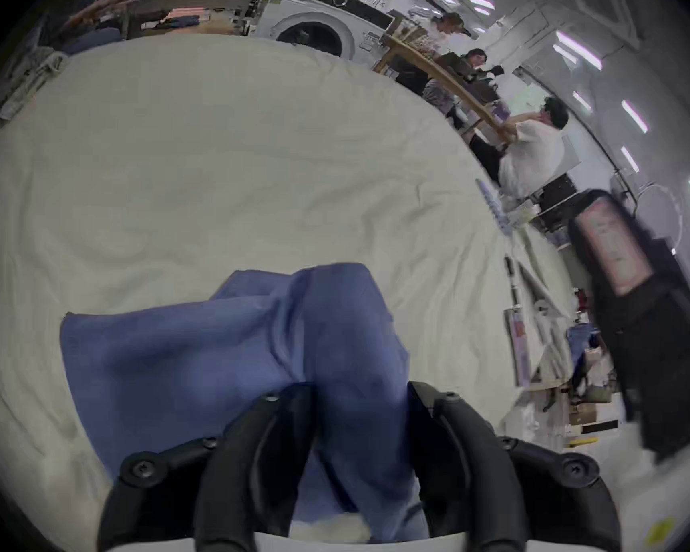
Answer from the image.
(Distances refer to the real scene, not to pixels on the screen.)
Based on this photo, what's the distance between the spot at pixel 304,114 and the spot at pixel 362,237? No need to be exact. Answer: ~0.23 metres
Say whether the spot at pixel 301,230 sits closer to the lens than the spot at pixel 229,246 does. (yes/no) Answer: no
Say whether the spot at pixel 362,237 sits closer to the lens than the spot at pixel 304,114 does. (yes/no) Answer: yes
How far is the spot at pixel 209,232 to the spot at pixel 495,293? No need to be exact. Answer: Close to 0.47 metres.
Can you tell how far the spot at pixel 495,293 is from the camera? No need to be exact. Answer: 0.38 metres, roughly.
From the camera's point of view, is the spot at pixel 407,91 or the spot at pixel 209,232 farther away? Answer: The spot at pixel 407,91, it's more distant.
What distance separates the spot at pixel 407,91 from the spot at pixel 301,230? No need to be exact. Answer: Straight line: 0.95 metres.
